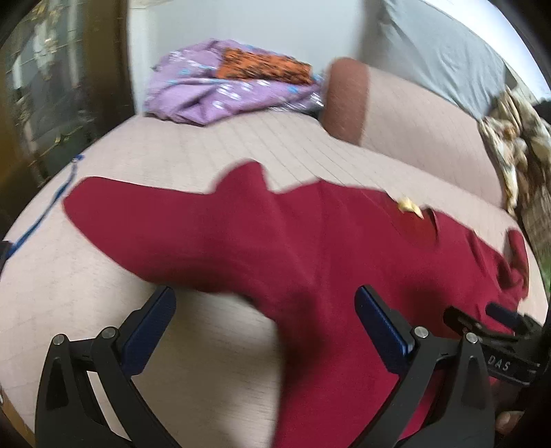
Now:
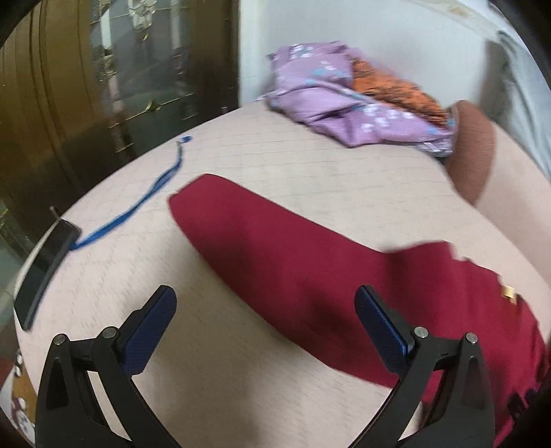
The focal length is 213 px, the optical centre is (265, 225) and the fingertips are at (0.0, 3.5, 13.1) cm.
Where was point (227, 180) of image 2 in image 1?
[100, 177]
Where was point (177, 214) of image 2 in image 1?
[69, 212]
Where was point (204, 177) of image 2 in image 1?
[85, 180]
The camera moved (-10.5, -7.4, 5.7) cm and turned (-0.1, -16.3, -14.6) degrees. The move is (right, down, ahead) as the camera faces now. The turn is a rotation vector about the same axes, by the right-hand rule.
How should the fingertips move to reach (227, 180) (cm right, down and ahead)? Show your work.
In image 1: (100, 177)
Lens distortion: too large to triangulate
Estimated depth ≈ 24.5 cm
Right of the camera ≈ -4.5 cm
Down from the camera ≈ -5.4 cm
From the fingertips = (right, down, depth) - fingertips = (-4.5, -5.4, 24.5) - (0.0, 3.5, 13.1) = (-4.5, -8.9, 11.4) cm
Would closing now pinch that exact spot? no
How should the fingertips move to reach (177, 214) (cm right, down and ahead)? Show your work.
In image 1: (69, 212)
Lens distortion: too large to triangulate
Estimated depth ≈ 20.7 cm
Right of the camera ≈ -9.1 cm
Down from the camera ≈ -1.2 cm
From the fingertips = (right, down, depth) - fingertips = (-9.1, -1.2, 20.7) - (0.0, 3.5, 13.1) = (-9.1, -4.7, 7.6) cm
Would closing now pinch that exact spot? no
